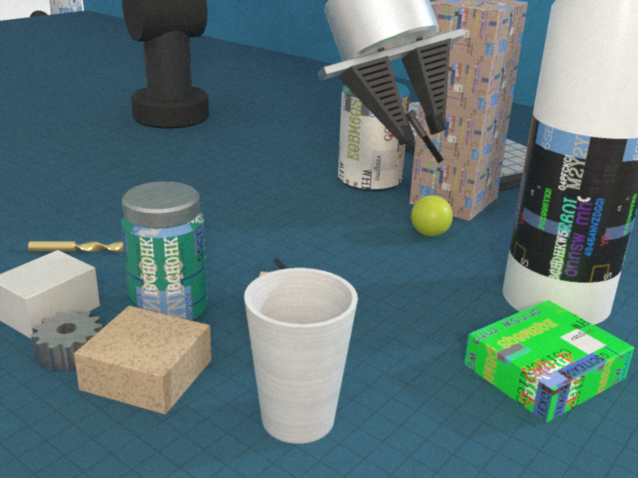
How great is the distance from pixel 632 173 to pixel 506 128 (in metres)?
0.249

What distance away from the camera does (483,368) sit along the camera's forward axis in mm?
493

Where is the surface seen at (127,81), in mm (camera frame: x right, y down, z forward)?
(-319, -262, 1181)

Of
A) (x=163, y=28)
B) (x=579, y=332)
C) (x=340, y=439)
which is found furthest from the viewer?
(x=163, y=28)

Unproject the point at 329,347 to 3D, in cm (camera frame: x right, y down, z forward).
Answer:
(0.6, 6.1, 39.7)

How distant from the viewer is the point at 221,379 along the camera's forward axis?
48.5 cm

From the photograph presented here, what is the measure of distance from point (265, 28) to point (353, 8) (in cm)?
96.5

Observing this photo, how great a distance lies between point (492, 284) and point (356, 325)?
0.140m

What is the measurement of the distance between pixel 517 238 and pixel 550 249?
34mm

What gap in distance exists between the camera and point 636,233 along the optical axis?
0.715 meters

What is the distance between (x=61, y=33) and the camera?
151.6 centimetres

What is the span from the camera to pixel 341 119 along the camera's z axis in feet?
2.558

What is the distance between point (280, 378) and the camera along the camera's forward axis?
0.406 meters

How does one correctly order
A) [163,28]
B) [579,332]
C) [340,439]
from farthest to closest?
[163,28], [579,332], [340,439]

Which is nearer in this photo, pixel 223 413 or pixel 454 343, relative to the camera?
pixel 223 413

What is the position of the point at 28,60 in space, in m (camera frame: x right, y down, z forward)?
(-0.530, -0.326, 1.294)

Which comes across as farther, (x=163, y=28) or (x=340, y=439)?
(x=163, y=28)

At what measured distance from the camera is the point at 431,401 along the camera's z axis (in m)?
0.472

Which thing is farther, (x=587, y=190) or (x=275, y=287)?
(x=587, y=190)

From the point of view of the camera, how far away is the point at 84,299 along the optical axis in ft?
1.795

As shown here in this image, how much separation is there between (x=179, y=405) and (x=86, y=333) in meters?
0.089

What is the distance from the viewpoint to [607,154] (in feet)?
1.622

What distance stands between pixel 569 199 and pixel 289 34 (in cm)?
98.4
